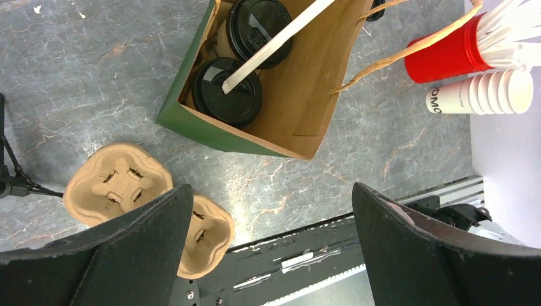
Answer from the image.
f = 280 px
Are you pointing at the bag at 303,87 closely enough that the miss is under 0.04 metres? No.
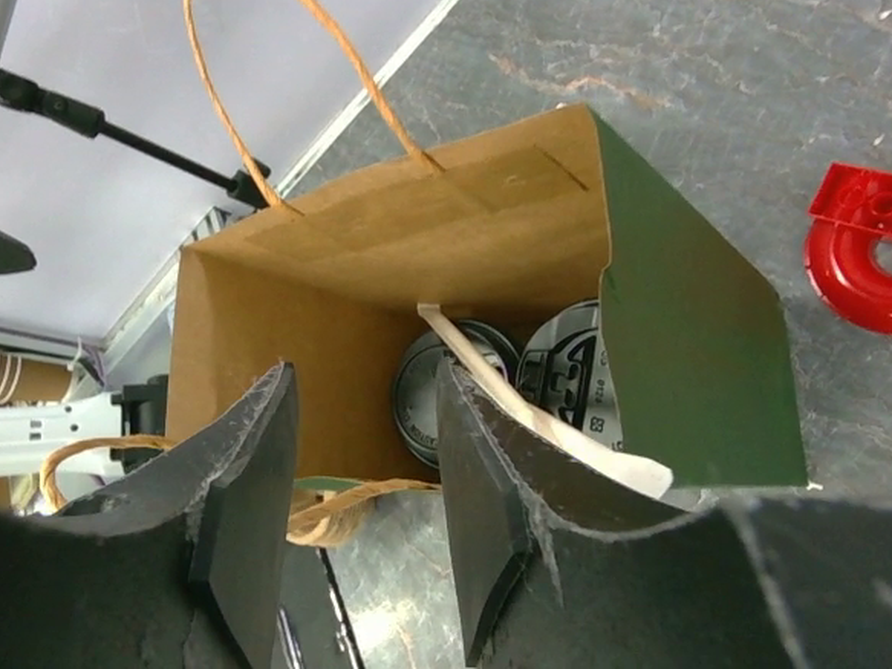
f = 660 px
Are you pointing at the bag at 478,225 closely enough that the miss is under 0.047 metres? No.
